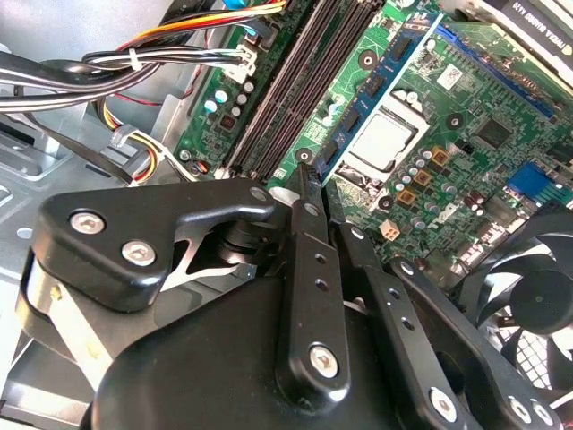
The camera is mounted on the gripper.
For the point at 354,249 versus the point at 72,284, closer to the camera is the point at 72,284.
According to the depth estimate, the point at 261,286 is 9 cm from the camera.
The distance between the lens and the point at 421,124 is 24 cm.
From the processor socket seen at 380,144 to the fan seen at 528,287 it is 12 cm.
